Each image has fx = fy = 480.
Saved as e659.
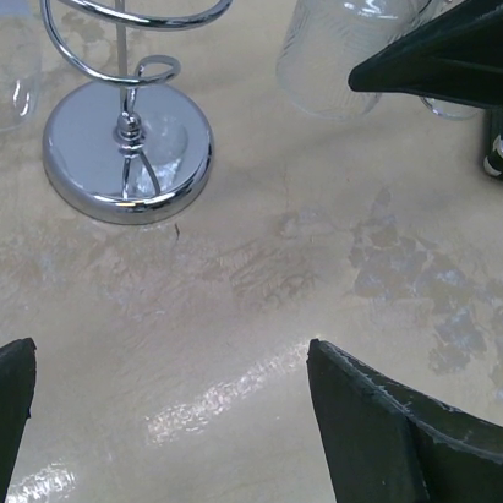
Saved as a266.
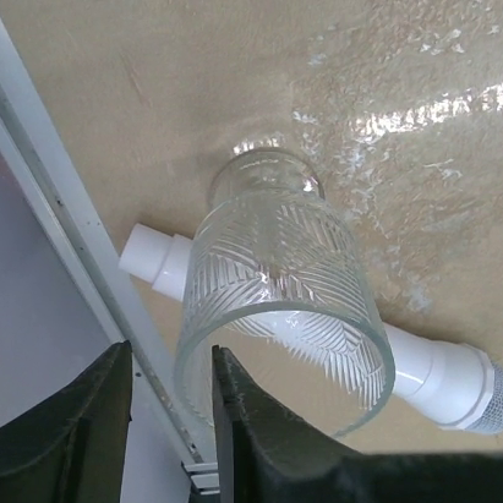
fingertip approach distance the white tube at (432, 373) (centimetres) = 4.5
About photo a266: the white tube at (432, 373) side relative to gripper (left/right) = right
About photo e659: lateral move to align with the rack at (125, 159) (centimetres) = 4.9 to the left
